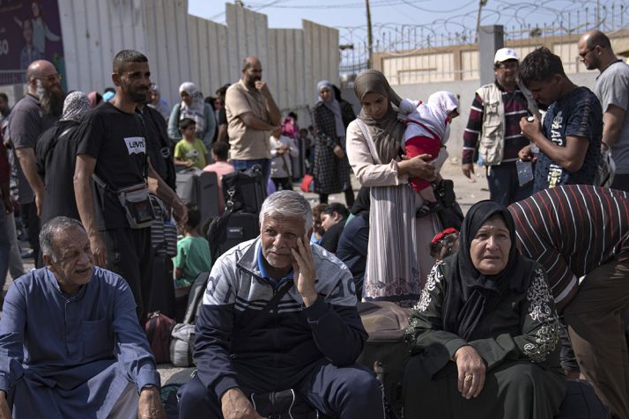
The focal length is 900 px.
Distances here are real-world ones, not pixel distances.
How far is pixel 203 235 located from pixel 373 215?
2541 millimetres

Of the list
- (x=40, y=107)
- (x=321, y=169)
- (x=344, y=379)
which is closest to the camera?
(x=344, y=379)

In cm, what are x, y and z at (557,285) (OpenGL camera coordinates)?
(116, -37, -445)

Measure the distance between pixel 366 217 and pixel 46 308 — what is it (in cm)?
250

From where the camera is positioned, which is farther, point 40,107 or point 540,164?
point 40,107

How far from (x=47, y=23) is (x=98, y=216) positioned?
42.8ft

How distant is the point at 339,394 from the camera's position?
12.2 ft

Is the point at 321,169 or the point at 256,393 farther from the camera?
the point at 321,169

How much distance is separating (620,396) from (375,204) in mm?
1710

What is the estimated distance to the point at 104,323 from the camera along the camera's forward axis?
4.20 metres

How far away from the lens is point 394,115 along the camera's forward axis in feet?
18.2

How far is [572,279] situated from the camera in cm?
448

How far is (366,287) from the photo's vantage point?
5412 mm

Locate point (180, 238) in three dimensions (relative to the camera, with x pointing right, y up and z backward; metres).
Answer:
(-1.13, -0.25, -7.49)

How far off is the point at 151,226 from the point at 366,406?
2431 mm

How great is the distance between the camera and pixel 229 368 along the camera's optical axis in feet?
12.4

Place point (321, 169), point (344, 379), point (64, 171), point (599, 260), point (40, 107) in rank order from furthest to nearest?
1. point (321, 169)
2. point (40, 107)
3. point (64, 171)
4. point (599, 260)
5. point (344, 379)

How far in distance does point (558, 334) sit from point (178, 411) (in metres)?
1.73

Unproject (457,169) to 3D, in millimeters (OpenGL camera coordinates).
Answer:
(3140, 887, -20195)

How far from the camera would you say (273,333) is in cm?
393

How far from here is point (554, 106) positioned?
5.41 metres

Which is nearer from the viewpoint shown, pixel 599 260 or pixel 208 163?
pixel 599 260

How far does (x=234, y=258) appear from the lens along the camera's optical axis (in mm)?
3942
